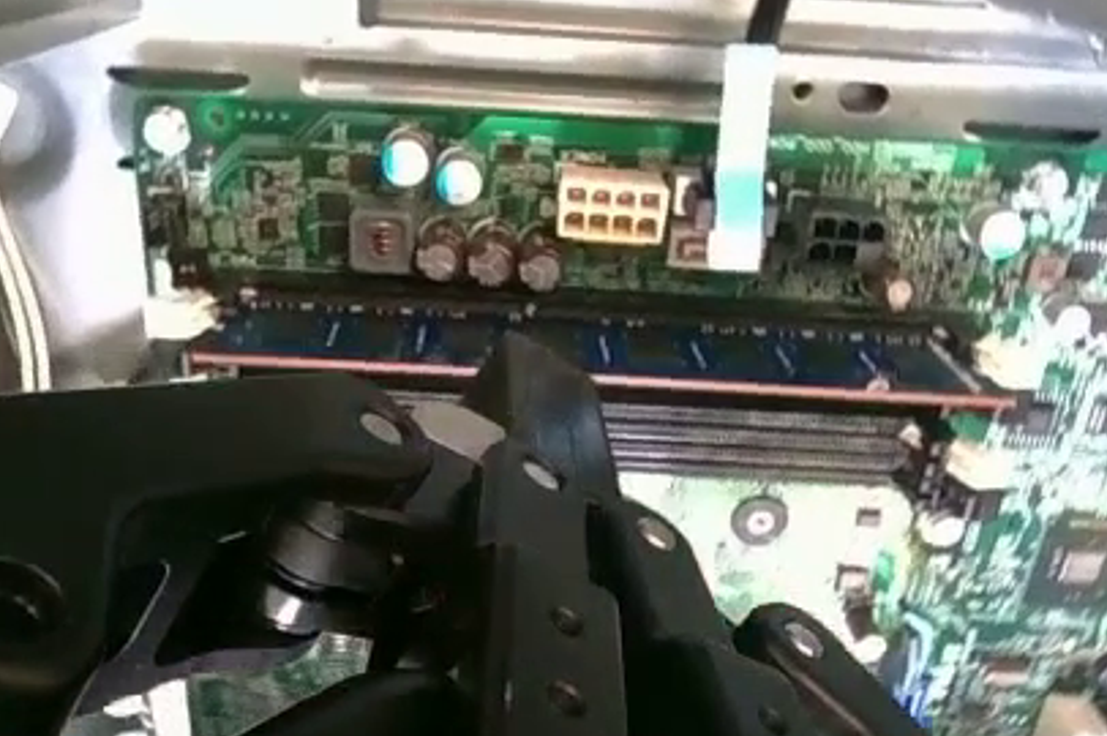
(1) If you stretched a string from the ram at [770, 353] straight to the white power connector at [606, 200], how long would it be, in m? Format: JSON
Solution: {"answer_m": 0.038}
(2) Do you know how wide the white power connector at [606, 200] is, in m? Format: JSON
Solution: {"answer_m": 0.013}
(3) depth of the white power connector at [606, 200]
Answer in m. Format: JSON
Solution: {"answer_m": 0.185}
